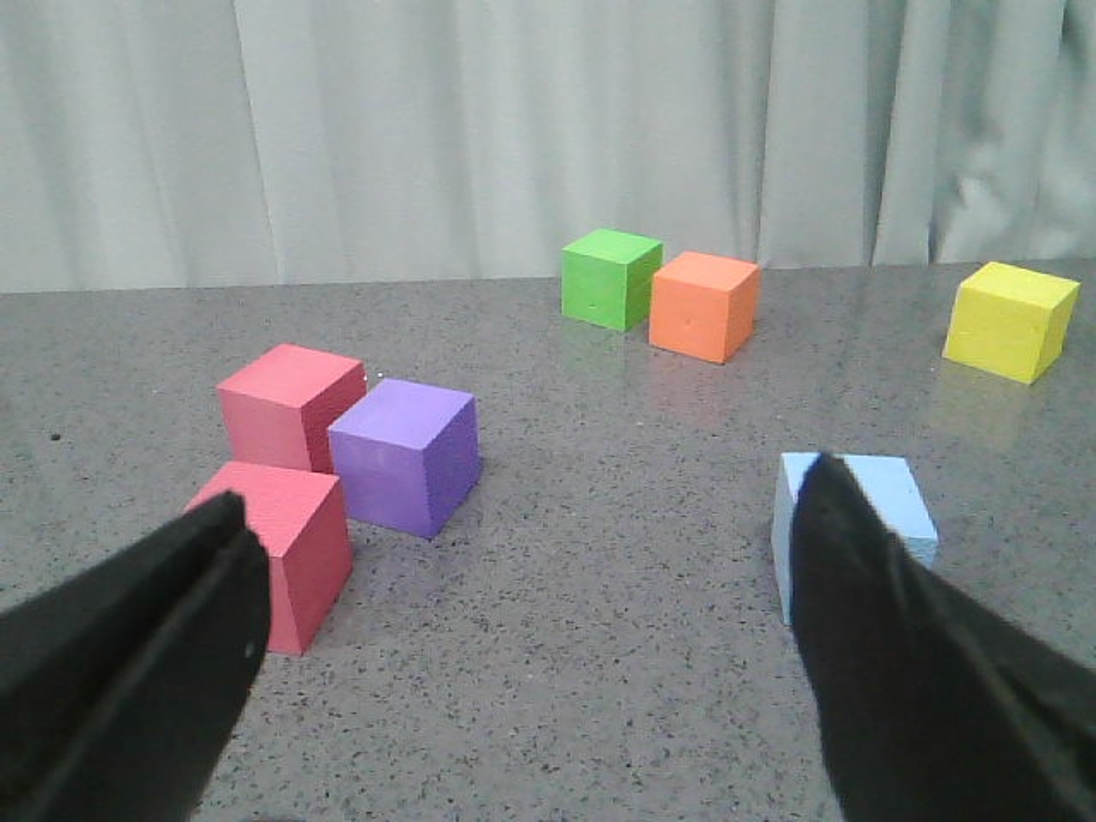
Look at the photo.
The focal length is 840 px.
> Across, is the purple cube at x=405, y=444 bigger than 200 millimetres? Answer yes or no.
no
> Not the length, the width: how wide is the smoother block at x=706, y=295? Reply in plain English.
roughly 82 millimetres
> Hey, which is nearer the camera, the rough block at x=295, y=514 or the smoother block at x=706, y=295? Reply in plain English.
The rough block is closer.
> The purple cube at x=405, y=444 or the yellow cube at x=1011, y=315: which one is nearer the camera? Reply in plain English.
That would be the purple cube.
